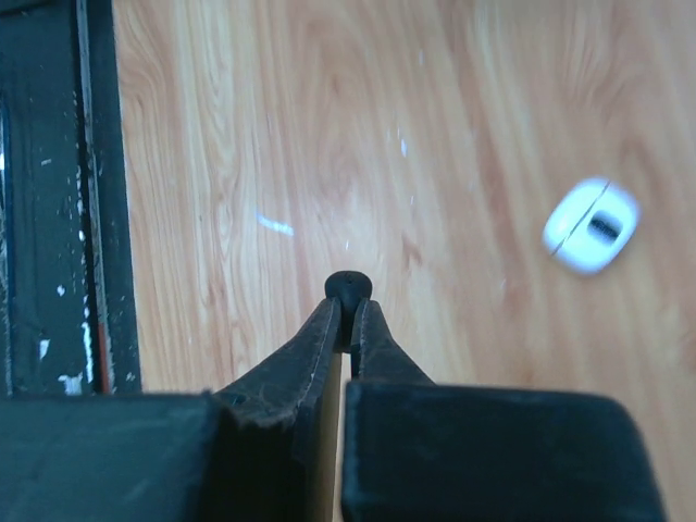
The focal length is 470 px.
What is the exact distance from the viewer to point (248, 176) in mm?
344

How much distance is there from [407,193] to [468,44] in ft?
0.39

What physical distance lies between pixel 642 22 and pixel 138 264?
39.7 cm

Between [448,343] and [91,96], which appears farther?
[91,96]

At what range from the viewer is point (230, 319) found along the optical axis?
0.33 m

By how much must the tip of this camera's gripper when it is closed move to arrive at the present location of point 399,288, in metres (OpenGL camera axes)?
(0.036, -0.001, -0.164)

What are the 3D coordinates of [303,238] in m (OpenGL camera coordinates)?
(-0.031, 0.016, -0.330)

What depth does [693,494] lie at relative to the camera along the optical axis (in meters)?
0.27

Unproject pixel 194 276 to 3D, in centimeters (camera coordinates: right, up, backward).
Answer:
(-11.0, -1.1, -33.9)

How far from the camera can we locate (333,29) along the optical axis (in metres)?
0.35

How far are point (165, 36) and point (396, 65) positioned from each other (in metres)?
0.19

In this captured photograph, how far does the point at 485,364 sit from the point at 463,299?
44 millimetres

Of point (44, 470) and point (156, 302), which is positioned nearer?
point (44, 470)

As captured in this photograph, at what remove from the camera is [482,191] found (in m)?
0.31

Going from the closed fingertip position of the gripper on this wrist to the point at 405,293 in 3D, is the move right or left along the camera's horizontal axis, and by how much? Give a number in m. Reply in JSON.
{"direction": "right", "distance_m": 0.040}

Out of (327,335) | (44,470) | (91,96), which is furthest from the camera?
(91,96)

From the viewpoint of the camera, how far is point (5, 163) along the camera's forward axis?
1.235 ft

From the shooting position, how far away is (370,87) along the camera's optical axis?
339 millimetres

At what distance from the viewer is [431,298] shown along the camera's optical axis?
30.9 centimetres

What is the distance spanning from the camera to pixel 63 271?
1.173 ft

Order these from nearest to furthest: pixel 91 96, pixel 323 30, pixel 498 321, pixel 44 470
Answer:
pixel 44 470, pixel 498 321, pixel 323 30, pixel 91 96

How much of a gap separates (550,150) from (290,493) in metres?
0.31

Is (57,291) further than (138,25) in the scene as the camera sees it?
No

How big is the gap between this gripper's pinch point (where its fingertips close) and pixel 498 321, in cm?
18.1

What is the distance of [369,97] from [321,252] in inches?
4.69

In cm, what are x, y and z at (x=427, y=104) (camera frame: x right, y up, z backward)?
(5.7, 11.1, -33.0)

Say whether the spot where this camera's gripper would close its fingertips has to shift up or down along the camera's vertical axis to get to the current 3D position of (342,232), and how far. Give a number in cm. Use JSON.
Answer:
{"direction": "up", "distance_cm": 3.7}
